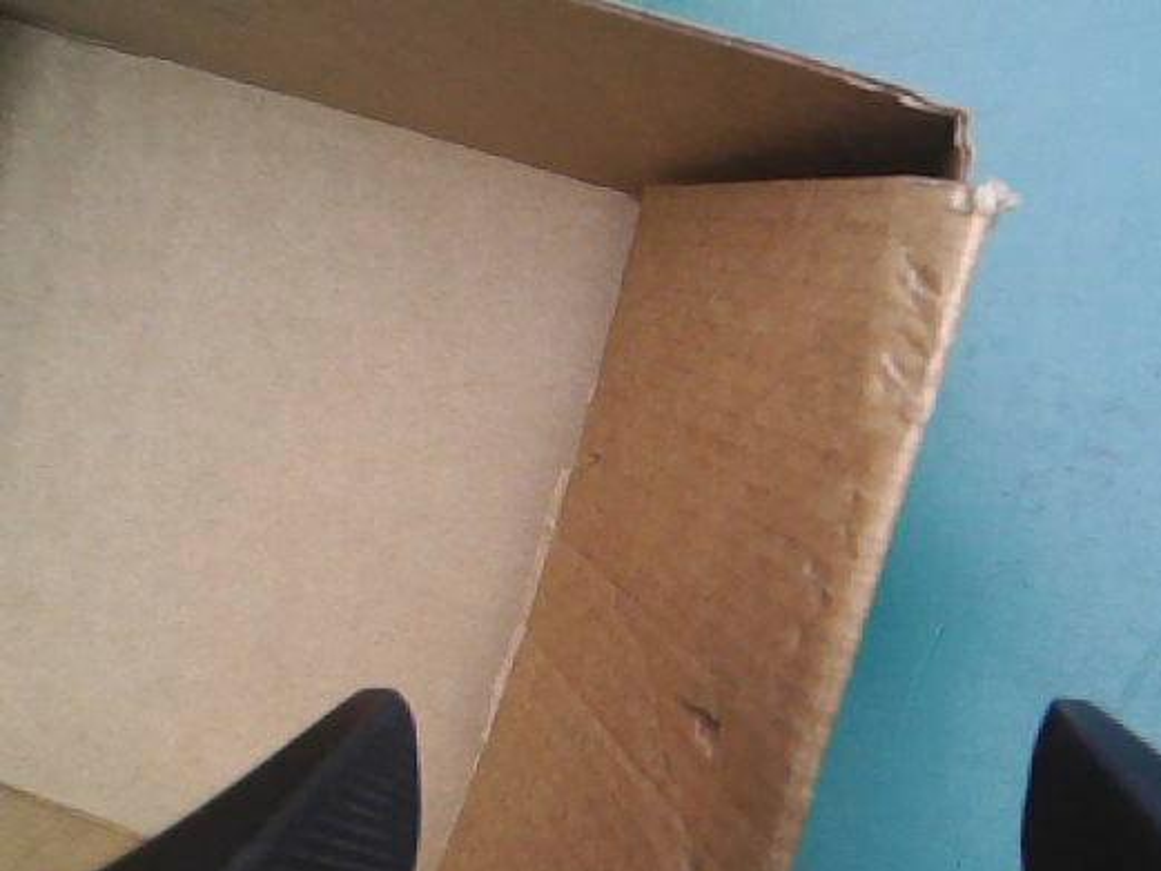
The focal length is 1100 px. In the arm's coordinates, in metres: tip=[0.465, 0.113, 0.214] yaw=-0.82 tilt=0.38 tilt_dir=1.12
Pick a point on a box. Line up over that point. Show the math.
Box: pixel (473, 355)
Going straight down, the gripper lands at: (737, 740)
Gap right in the picture: about -0.074 m
Gap up in the picture: about 0.059 m
Picture right, in the arm's axes = (cos(yaw), sin(yaw)) = (cos(-0.82), sin(-0.82)) = (0.682, -0.731)
Picture up, in the arm's axes = (-sin(yaw), cos(yaw)) = (0.731, 0.682)
Move = gap right * picture right + gap up * picture up = -0.074 * (0.682, -0.731) + 0.059 * (0.731, 0.682) = (-0.007, 0.094) m
Target = tip + move = (0.465, 0.113) + (-0.007, 0.094) = (0.458, 0.207) m
Distance to move = sqrt((-0.007)^2 + 0.094^2) = 0.094 m
Lined up before moving (within 0.02 m)? 0.094 >= 0.02, so no
